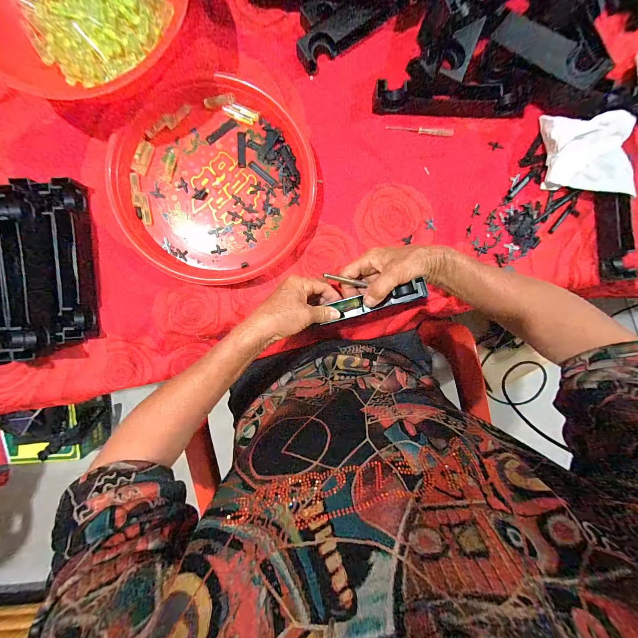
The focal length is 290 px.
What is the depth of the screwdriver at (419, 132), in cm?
38.7
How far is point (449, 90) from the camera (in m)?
0.352
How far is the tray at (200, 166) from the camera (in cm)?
36.8
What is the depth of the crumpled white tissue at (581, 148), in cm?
36.7
